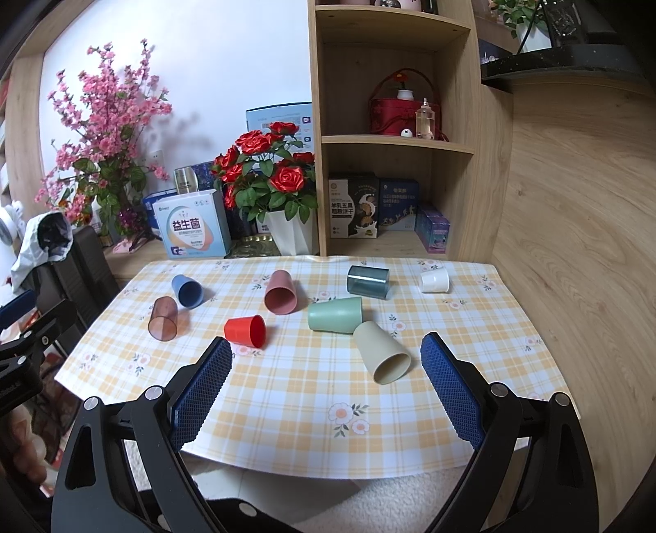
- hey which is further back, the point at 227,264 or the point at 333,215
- The point at 333,215.
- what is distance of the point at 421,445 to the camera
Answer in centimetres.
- ~29.2 cm.
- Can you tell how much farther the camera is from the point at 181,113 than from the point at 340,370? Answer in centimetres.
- ~40.8 cm.
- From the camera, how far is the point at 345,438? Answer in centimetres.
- ~31.7 cm.
